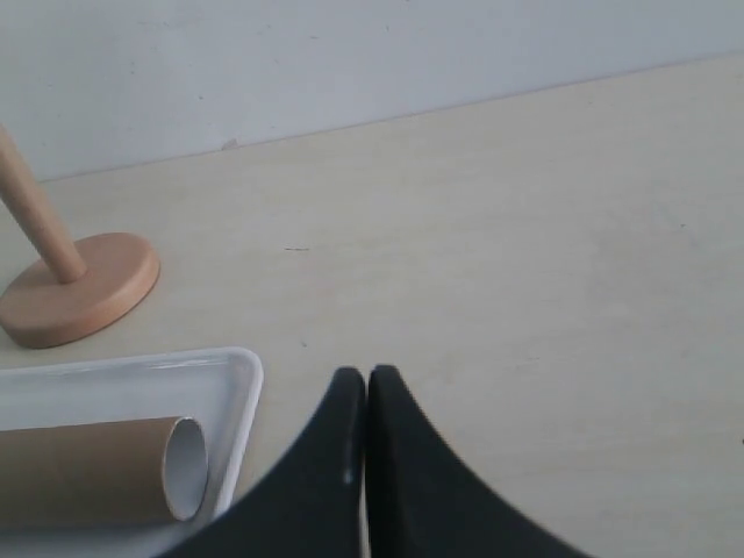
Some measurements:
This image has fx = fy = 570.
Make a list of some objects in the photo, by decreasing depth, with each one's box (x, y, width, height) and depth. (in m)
wooden paper towel holder: [0, 126, 159, 223]; 0.475 m
white tray: [0, 348, 263, 210]; 0.380 m
brown cardboard tube: [0, 417, 208, 112]; 0.279 m

